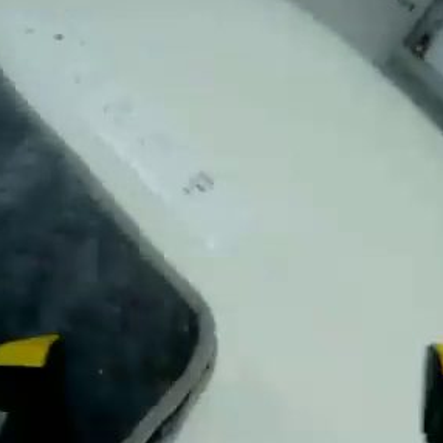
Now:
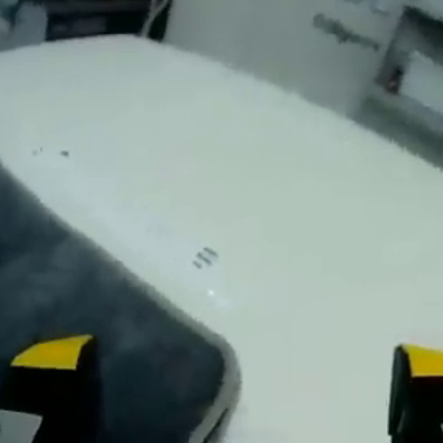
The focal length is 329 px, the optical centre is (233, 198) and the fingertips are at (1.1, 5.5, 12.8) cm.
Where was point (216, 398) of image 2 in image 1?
[184, 372]
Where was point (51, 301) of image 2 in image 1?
[0, 211]
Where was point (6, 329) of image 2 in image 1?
out of view
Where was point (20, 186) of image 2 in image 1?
out of view
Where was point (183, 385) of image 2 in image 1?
[147, 348]
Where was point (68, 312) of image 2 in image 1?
[17, 227]
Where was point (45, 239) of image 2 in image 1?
[10, 131]
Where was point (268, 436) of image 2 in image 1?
[239, 400]
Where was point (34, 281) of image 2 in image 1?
out of view
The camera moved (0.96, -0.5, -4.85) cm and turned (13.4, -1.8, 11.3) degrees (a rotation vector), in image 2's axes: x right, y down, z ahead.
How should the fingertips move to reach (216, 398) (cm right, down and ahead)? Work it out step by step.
Same point in image 1: (184, 372)
Lens distortion: too large to triangulate
Estimated depth ~ 16.3 cm
Right of the camera ~ -1.0 cm
Down from the camera ~ 11.4 cm
Offset = (right, down, depth) - fingertips = (-1.0, 11.4, 16.3) - (1.1, 5.5, 12.8) = (-2.1, 5.9, 3.5) cm
Between the fingers? no
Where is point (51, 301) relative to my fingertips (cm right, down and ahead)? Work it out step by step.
Same point in image 1: (0, 211)
Lens distortion: too large to triangulate
Estimated depth ~ 18.4 cm
Right of the camera ~ -11.9 cm
Down from the camera ~ 6.7 cm
Offset = (right, down, depth) - fingertips = (-11.9, 6.7, 18.4) - (1.1, 5.5, 12.8) = (-13.0, 1.2, 5.6) cm
Between the fingers? no
